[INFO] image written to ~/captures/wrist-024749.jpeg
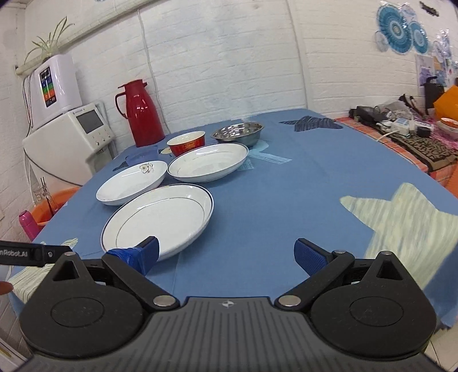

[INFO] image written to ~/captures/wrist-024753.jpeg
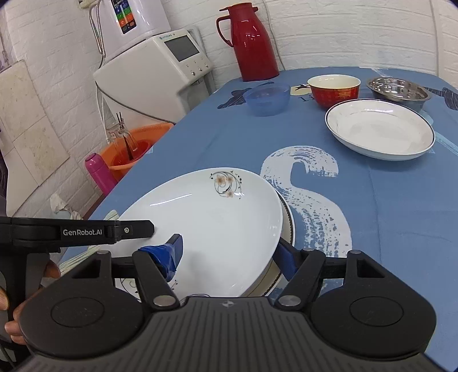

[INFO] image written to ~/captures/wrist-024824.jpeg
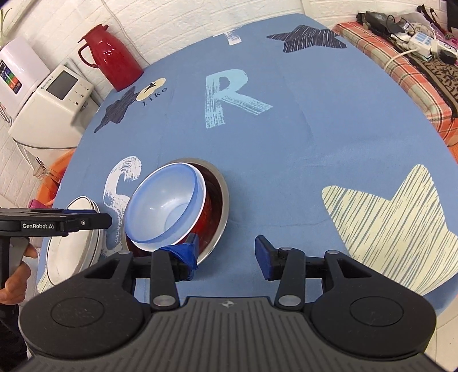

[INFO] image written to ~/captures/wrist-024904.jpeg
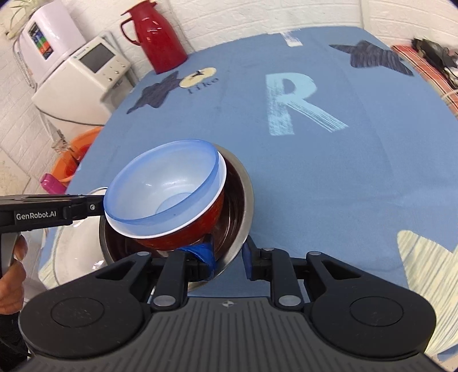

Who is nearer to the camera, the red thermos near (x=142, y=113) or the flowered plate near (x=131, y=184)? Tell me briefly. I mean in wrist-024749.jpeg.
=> The flowered plate.
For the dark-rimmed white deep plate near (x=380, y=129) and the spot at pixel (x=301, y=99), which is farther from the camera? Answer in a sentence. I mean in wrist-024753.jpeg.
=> That would be the spot at pixel (x=301, y=99).
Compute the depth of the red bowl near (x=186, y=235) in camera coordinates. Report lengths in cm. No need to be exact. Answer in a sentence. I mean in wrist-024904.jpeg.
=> The red bowl near (x=186, y=235) sits about 12 centimetres away.
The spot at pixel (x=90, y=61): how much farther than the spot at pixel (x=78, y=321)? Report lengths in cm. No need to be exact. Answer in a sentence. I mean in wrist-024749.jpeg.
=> The spot at pixel (x=90, y=61) is farther by 73 centimetres.
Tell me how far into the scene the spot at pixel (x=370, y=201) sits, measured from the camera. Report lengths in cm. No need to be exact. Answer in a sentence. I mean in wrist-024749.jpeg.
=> The depth is 26 centimetres.
